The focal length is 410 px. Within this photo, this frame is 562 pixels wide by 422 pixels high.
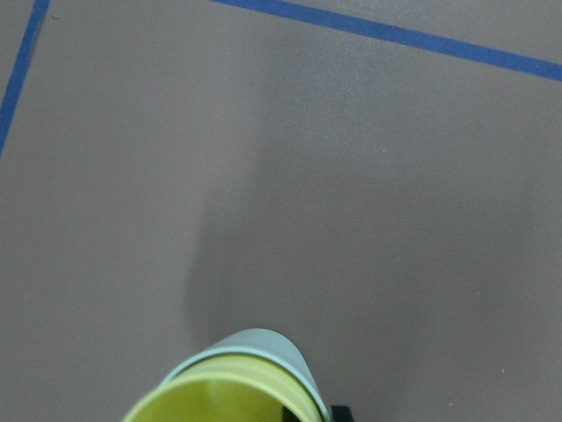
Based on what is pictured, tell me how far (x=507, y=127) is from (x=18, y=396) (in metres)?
0.338

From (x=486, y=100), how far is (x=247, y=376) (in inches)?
8.34

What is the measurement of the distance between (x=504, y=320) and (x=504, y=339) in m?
0.011

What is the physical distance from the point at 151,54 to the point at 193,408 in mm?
205

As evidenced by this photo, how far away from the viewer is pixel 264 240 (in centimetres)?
24.6

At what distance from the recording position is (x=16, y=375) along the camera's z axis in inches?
9.63

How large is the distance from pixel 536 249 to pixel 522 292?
27 mm

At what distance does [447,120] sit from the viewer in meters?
0.247

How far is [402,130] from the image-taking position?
0.812 ft

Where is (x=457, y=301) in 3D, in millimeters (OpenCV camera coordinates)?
(105, 54, 240)

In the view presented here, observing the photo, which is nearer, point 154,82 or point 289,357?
point 289,357

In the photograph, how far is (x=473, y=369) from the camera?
0.238 metres

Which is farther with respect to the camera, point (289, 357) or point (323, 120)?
point (323, 120)

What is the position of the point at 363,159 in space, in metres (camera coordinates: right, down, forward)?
(0.050, -0.030, 0.247)

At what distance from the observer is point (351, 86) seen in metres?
0.250

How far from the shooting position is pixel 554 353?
23.7cm

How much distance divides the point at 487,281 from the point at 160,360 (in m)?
0.201

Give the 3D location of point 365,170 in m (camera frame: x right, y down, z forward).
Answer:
(0.051, -0.024, 0.247)

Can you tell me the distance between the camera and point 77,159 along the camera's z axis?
0.252 metres

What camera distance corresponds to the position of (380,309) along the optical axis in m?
0.241

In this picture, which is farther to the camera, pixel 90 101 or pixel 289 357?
pixel 90 101
